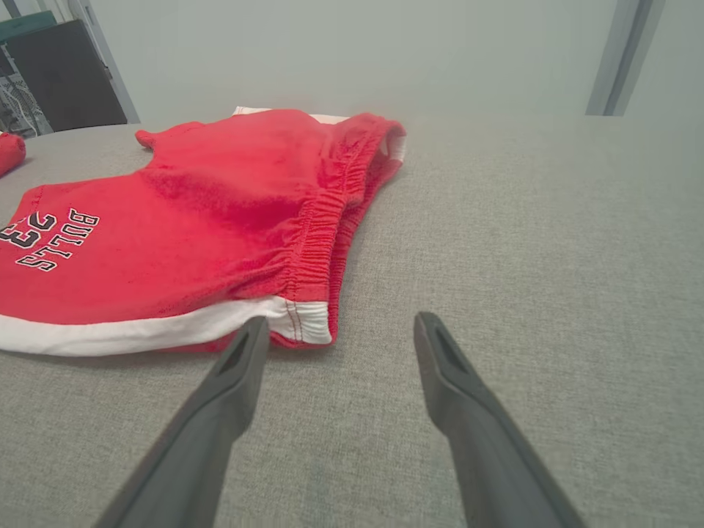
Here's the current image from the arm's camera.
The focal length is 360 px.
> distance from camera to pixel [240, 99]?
Maybe 0.719 meters.
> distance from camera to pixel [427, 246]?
Maybe 0.224 meters.
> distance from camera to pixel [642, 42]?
Maybe 0.554 meters.
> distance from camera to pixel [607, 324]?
Maybe 0.179 meters.
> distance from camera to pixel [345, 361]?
Maybe 0.169 meters.
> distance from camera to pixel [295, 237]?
Maybe 0.177 meters.
